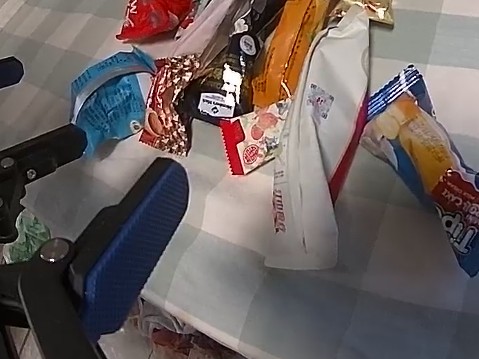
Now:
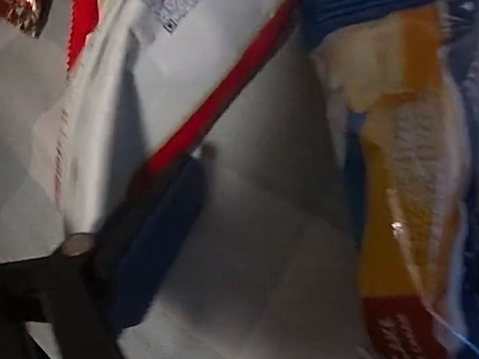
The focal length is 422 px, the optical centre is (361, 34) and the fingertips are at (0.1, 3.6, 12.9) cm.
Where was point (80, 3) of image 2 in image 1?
[226, 128]
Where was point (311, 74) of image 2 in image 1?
[370, 139]
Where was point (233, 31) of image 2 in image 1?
[348, 114]
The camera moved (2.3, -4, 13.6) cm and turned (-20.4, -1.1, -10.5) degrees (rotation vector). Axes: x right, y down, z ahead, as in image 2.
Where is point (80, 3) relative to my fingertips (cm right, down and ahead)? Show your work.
In image 1: (226, 128)
Lens distortion: too large to triangulate
Depth by eye: about 13.9 cm
Right of the camera: about -11.1 cm
Down from the camera: about -1.2 cm
From the fingertips = (right, down, depth) - fingertips = (-11.1, -1.2, 13.9) - (0.1, 3.6, 12.9) = (-11.2, -4.8, 1.0) cm
Between the fingers? no
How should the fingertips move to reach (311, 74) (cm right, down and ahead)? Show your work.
In image 1: (370, 139)
Lens distortion: small
Without the rotation = (370, 139) rotated by (20.4, 1.1, 10.5) degrees = (373, -12)
Disparity in y = -12 - 74 = -86 px
Pixels from centre = -12 - 34 = -46 px
Depth = (focal length * move down - pixels from centre * move ahead) / disparity = (422 * (-4) - (-46) * 13.6) / (-86) = (-1688 - (-625.6)) / (-86) = -1062.4 / (-86) = 12.4 cm
Right of the camera = (x - centre x) * depth / focal length = (311 - 361) * 12.4 / 422 = -1.5 cm
Down from the camera = (y - centre y) * depth / focal length = (74 - 34) * 12.4 / 422 = 1.2 cm
From the fingertips = (right, down, depth) - fingertips = (-1.5, 1.2, 12.4) - (0.1, 3.6, 12.9) = (-1.6, -2.4, -0.5) cm
Between the fingers? no
